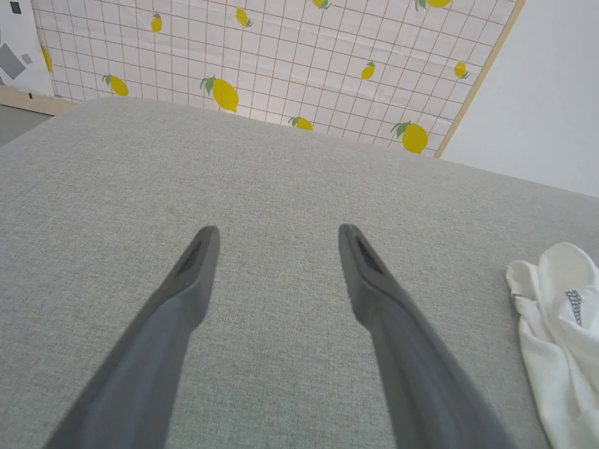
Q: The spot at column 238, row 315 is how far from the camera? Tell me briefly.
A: 20.3cm, roughly.
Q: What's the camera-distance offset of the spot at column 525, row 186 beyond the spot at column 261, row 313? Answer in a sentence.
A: That's about 24.4cm.
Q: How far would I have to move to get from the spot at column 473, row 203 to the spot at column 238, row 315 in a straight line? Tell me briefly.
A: Somewhere around 30.9cm.
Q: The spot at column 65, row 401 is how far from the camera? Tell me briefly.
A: 14.5cm from the camera.
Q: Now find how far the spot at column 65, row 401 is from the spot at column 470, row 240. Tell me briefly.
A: Roughly 34.1cm.
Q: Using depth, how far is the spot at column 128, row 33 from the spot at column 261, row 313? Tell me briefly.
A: Close to 96.0cm.
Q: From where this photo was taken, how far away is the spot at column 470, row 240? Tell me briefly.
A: 31.6cm or so.
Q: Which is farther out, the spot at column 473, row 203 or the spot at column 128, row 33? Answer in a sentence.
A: That's the spot at column 128, row 33.
